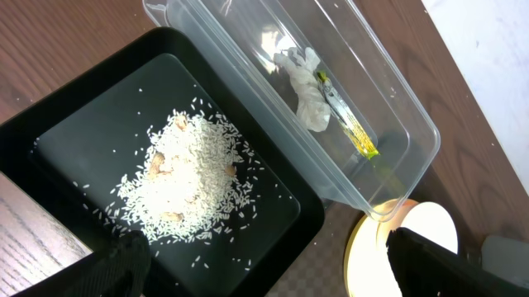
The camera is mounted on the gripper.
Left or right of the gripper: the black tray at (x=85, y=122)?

Left.

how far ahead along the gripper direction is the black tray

Roughly 17.1 centimeters.

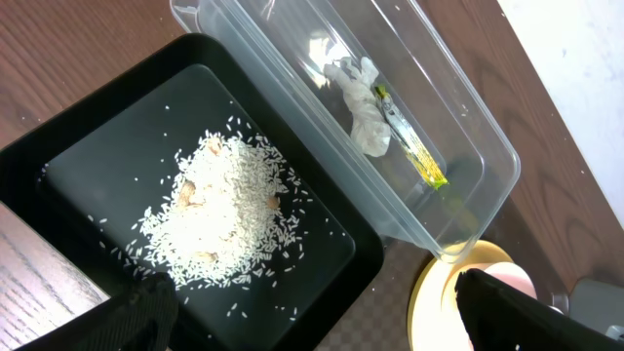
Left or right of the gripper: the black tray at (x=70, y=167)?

Left.

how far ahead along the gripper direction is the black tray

Roughly 15.5 centimeters.

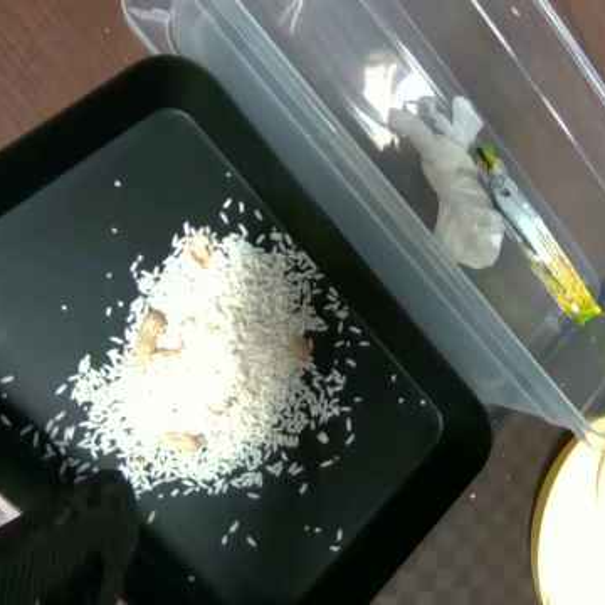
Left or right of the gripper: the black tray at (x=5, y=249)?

Left.

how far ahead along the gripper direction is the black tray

Roughly 17.1 centimeters.

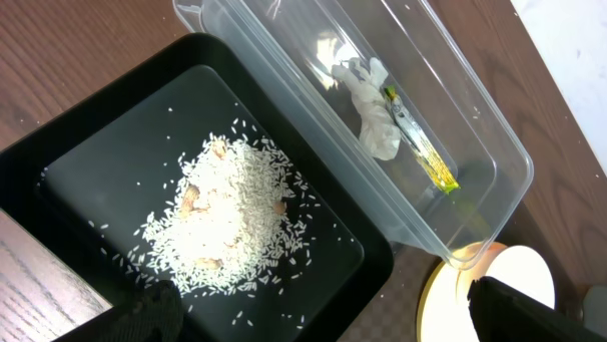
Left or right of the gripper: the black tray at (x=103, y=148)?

Left.

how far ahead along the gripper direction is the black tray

Roughly 17.1 centimeters.

